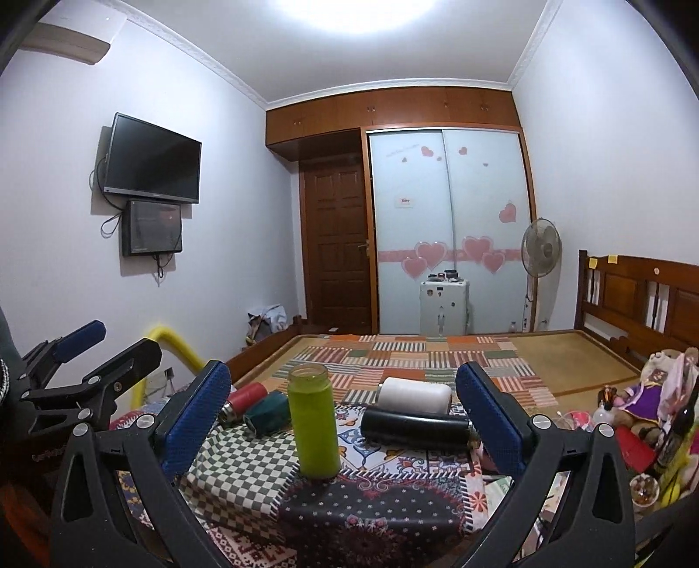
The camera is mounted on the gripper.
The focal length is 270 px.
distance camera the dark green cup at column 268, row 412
45.7 centimeters or so.
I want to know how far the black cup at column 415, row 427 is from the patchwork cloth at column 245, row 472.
Around 28.8 centimeters, point to point.
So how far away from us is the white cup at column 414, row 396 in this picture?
Maybe 45.4 centimeters.
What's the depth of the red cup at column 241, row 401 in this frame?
Roughly 50.3 centimeters.
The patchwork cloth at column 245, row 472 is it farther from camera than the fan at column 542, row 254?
no
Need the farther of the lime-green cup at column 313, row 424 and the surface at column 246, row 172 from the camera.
My answer is the surface at column 246, row 172.
